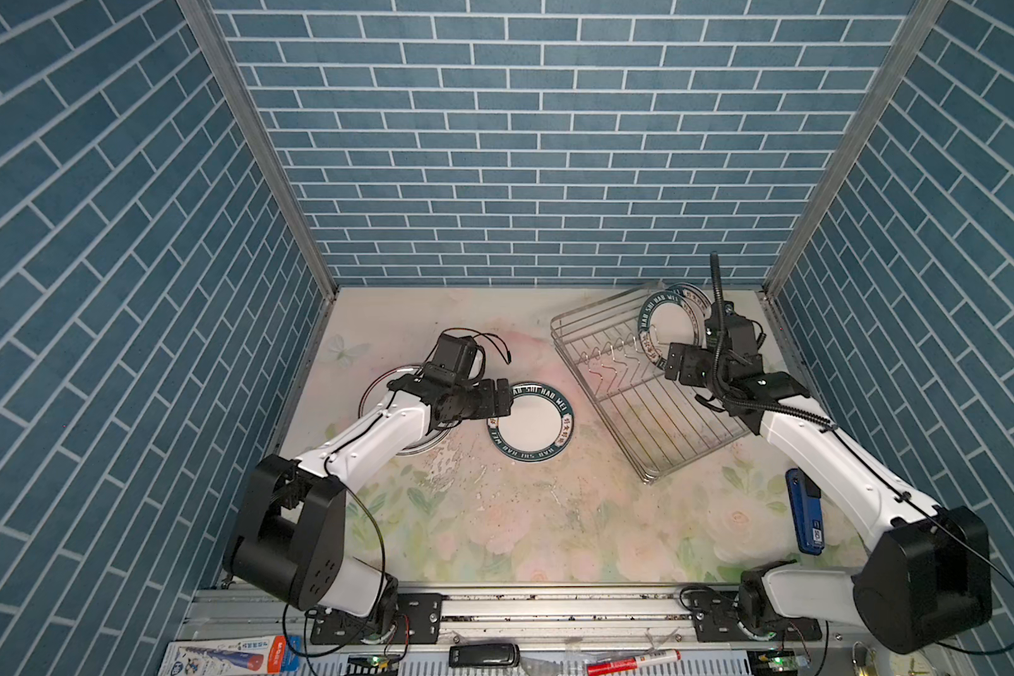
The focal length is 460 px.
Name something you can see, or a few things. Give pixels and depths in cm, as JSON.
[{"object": "white slotted cable duct", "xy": [719, 666], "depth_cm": 71.9}, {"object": "black remote device", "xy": [478, 653], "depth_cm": 73.8}, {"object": "white red blue box", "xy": [274, 649], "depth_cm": 71.0}]
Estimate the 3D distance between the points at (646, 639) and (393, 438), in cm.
53.6
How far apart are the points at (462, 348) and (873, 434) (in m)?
0.822
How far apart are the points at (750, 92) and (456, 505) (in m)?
0.960
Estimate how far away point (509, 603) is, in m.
0.779
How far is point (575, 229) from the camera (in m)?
1.124
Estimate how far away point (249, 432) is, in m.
0.921
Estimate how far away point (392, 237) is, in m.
1.143
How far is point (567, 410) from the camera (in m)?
0.979
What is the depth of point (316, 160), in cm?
98.6
